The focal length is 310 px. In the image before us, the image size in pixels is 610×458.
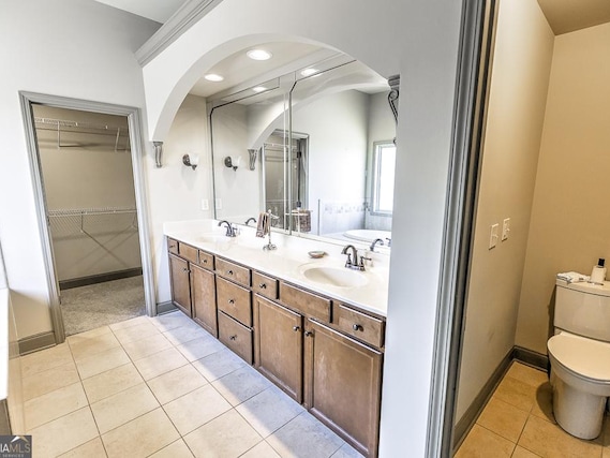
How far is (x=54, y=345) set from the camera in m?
2.66

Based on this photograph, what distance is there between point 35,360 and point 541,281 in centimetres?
395

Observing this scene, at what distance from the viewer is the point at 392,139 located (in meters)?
1.87

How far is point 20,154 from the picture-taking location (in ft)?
7.79

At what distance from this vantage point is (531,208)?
7.26 feet

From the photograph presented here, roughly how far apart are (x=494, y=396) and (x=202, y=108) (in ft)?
11.9

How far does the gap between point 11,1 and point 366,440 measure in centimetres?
369

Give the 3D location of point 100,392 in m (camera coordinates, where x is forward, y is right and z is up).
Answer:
(2.07, -1.38, -1.10)

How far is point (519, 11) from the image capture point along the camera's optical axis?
4.66ft

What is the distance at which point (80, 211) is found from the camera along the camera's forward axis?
3984 millimetres

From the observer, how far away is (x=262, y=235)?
2703mm

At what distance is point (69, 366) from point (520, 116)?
3.51 metres

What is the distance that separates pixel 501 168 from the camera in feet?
5.12

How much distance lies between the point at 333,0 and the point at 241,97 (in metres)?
1.93

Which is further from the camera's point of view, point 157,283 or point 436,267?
point 157,283

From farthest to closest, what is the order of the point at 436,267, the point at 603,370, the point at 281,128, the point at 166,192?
the point at 166,192 > the point at 281,128 > the point at 603,370 > the point at 436,267

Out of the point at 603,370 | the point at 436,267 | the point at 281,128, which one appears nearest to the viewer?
the point at 436,267

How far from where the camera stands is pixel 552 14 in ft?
5.78

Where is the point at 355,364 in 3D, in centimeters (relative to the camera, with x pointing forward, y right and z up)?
(147, 24, -65)

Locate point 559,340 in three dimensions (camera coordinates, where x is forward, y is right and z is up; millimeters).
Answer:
(1892, 1578, -692)

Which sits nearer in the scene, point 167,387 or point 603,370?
point 603,370

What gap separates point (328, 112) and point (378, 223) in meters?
0.92

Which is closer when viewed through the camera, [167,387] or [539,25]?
[539,25]
